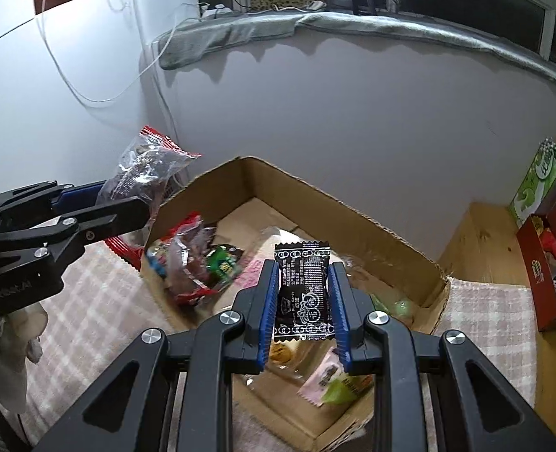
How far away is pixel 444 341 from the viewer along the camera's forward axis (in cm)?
6.1

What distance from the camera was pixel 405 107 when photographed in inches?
18.66

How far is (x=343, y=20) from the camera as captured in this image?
379 mm

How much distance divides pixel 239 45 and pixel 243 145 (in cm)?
28.5

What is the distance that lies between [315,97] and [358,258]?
0.436 meters

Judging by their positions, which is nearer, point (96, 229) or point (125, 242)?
point (96, 229)

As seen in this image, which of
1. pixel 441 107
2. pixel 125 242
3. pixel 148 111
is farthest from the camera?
pixel 148 111

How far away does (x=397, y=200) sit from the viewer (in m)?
0.671

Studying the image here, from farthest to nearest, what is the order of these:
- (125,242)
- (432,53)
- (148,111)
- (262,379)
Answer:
1. (148,111)
2. (432,53)
3. (262,379)
4. (125,242)

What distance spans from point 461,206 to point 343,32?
0.571m

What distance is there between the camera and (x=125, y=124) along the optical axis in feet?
1.890

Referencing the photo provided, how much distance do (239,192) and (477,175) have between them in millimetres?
614

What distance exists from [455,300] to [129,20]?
0.875 m

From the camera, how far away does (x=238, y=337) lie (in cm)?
7.7

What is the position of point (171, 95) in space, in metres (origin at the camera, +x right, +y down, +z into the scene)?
(-0.319, -0.369, 0.639)

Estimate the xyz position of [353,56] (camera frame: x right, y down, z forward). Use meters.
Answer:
(0.151, -0.347, 0.433)

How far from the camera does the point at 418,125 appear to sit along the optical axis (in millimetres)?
494

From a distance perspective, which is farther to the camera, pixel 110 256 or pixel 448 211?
pixel 448 211

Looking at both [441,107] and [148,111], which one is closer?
[441,107]

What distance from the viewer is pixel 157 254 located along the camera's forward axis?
0.248 meters

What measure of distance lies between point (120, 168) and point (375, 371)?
6.47 inches

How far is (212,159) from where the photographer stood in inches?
30.64

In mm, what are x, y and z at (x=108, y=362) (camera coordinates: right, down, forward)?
(-181, 147, 201)
